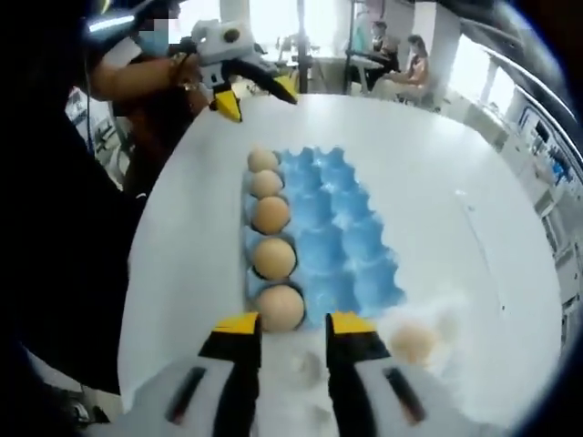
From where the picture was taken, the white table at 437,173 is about 29.6 cm away.
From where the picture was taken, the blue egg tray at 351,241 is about 18.8 cm away.
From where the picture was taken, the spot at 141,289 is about 18.1 cm away.
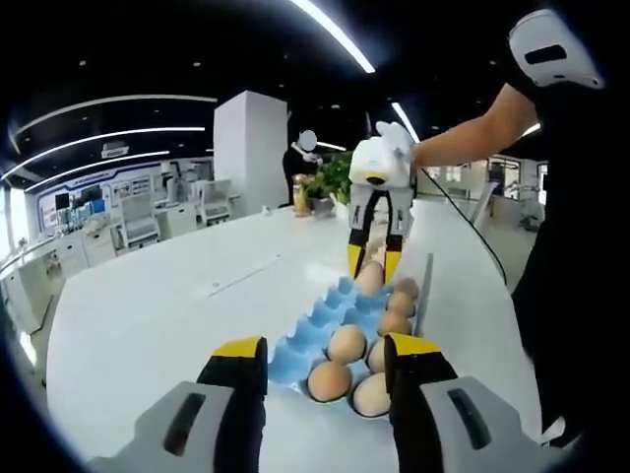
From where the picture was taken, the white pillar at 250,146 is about 280.7 cm away.
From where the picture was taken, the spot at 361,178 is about 23.6 cm away.
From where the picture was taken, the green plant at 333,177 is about 86.5 cm away.
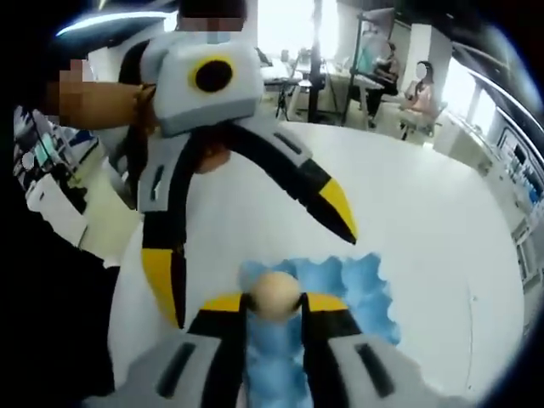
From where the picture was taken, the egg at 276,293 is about 10.2 cm away.
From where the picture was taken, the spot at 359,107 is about 211.8 cm away.
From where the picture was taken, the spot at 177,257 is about 9.4 cm away.
